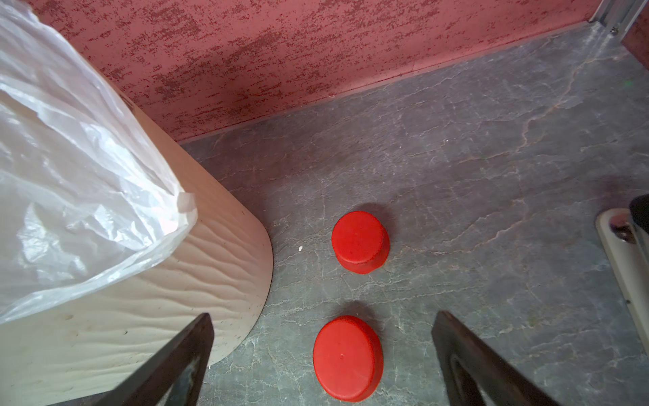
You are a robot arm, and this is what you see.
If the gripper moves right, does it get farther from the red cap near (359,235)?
no
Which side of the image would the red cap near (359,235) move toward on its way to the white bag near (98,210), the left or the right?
left
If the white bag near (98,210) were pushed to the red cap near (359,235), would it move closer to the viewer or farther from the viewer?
farther
